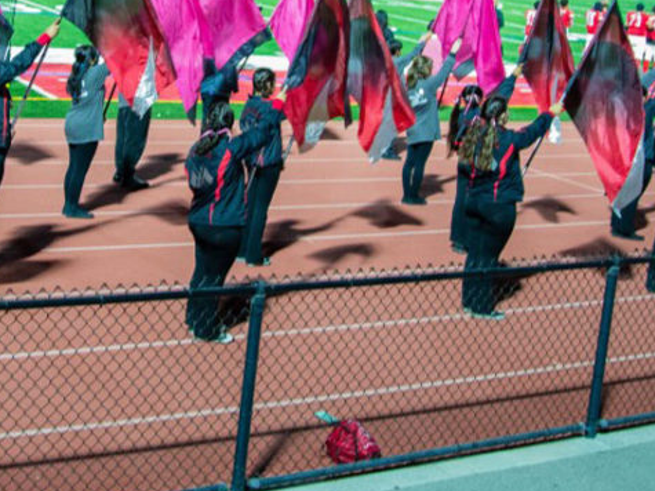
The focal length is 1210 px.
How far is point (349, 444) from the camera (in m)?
6.836
